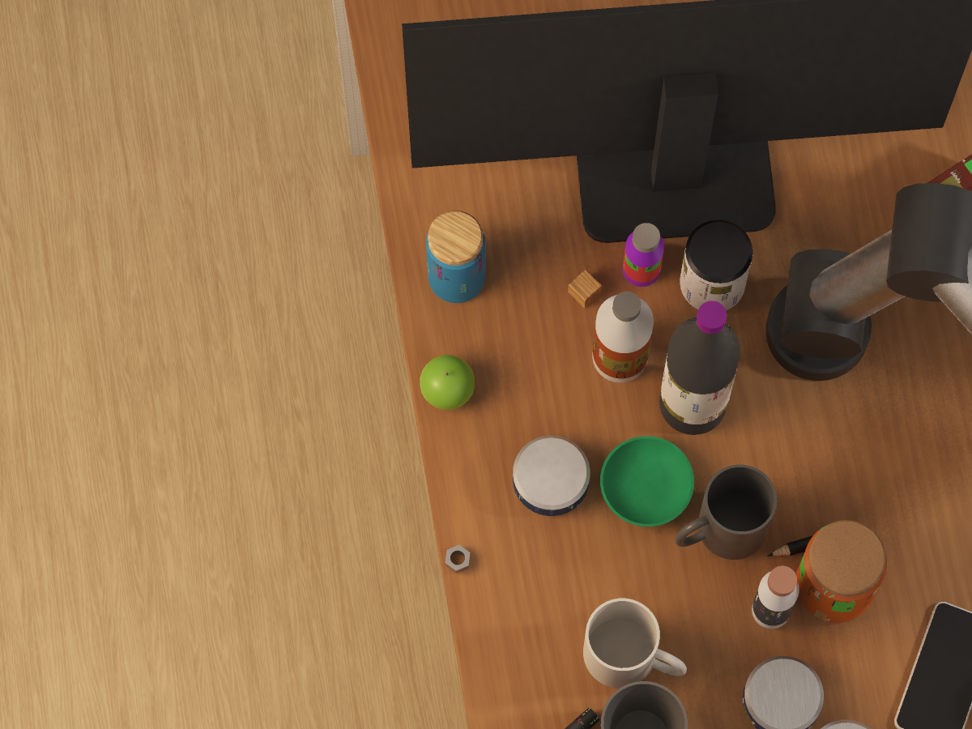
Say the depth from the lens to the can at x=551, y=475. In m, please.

3.25

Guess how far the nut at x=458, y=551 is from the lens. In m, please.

3.25

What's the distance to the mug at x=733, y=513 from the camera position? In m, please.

3.27

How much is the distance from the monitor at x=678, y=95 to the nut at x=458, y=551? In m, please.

0.55

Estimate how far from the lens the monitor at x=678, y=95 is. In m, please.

3.13

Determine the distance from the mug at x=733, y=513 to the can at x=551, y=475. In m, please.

0.21

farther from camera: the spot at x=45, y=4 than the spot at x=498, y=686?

Yes.

